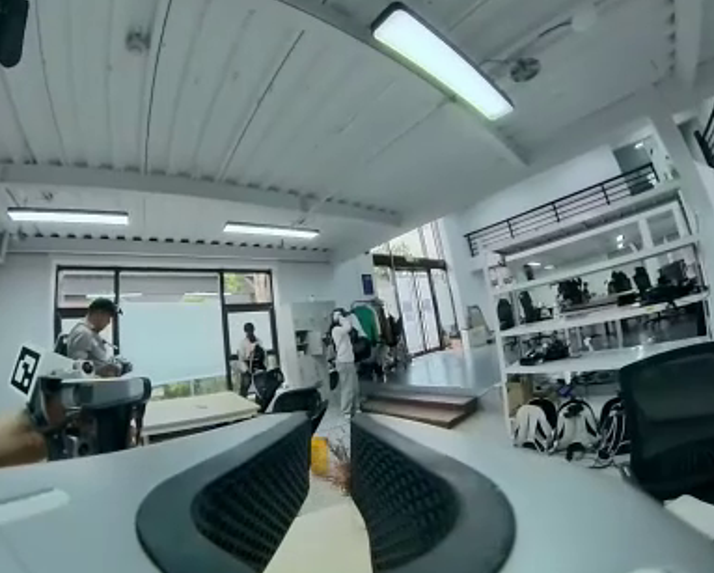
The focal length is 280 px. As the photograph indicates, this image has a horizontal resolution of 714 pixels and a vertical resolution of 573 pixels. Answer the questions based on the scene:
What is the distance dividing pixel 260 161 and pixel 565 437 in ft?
11.492

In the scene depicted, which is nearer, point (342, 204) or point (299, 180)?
point (299, 180)

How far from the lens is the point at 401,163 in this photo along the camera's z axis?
9.221 feet

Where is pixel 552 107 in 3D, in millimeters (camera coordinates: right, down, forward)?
(1826, -1607, 2051)

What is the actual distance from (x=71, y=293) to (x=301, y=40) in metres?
4.413

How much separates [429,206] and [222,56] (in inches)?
124.38

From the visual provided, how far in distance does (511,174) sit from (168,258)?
4.901m

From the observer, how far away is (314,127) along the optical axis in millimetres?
2052

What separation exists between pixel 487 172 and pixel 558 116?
3.490 ft

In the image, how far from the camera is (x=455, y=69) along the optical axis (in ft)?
4.087

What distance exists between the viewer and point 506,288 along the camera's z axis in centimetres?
258.9

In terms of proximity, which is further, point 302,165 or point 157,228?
point 157,228

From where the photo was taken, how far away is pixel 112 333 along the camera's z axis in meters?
3.208

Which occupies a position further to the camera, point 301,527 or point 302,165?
point 302,165

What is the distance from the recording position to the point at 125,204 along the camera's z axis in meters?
2.435

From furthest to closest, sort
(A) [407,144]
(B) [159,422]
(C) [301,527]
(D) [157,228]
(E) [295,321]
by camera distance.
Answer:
(E) [295,321], (D) [157,228], (A) [407,144], (B) [159,422], (C) [301,527]

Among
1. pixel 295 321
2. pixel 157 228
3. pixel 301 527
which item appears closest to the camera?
pixel 301 527

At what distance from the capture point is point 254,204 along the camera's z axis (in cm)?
273.2

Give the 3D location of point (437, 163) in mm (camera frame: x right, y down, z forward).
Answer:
(895, -1341, 2900)

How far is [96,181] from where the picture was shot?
5.704ft

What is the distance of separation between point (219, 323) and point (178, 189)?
2.638 metres

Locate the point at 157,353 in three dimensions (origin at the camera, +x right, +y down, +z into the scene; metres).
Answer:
(-3.004, 1.048, 3.600)

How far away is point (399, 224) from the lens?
419.7cm
